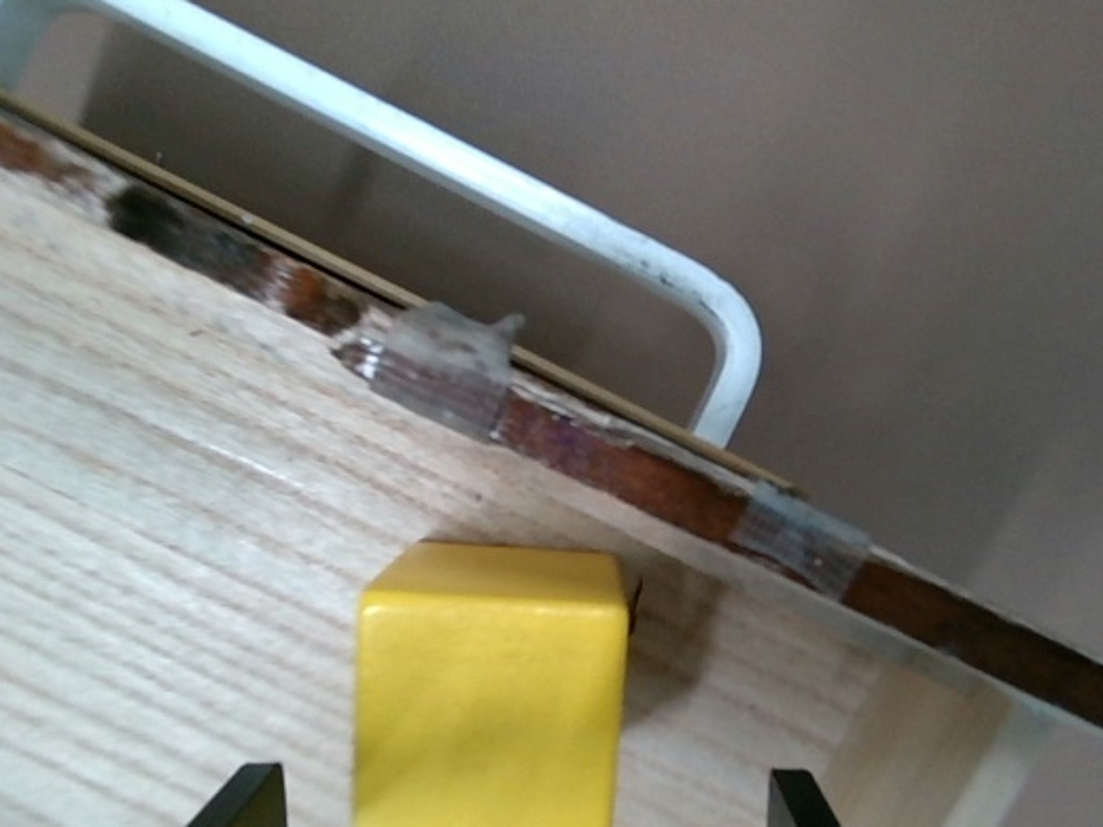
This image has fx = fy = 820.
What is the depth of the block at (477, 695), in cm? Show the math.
Actual span ~ 4.9 cm
Edge pixels: (356, 689), (621, 704)
Span in the image = sqrt((621 - 356)**2 + (704 - 689)**2) = 265 px
Distance = focal length * actual span / span in the image = 820 * 4.9 / 265 = 15.2 cm
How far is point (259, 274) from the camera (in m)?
0.14
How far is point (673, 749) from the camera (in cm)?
20.3
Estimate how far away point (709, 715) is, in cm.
20.2
